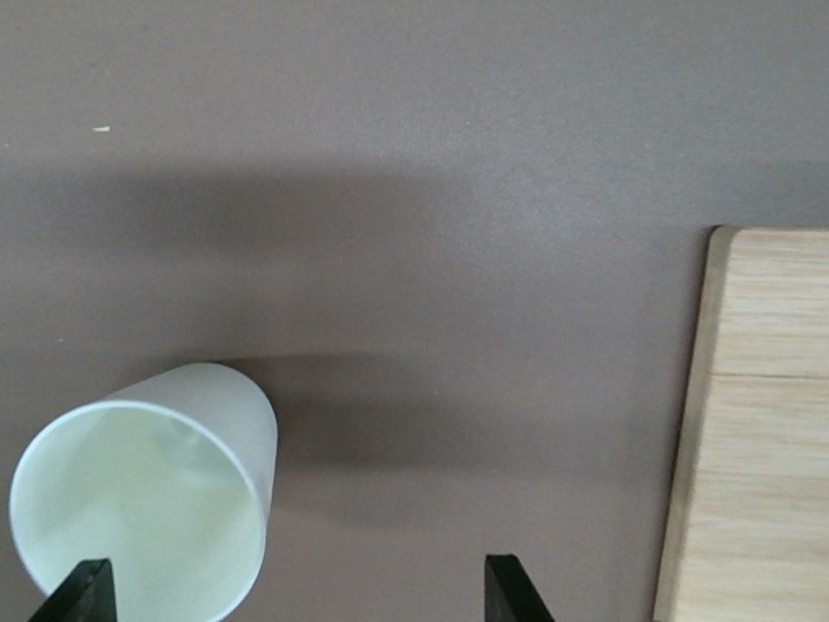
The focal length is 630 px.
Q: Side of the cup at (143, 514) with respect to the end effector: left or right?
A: To center on the cup at (143, 514), the arm must translate left.
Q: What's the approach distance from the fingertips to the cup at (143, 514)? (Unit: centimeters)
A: Looking down the gripper's axis, the fingertips are behind the cup at (143, 514) by 6.1 cm.
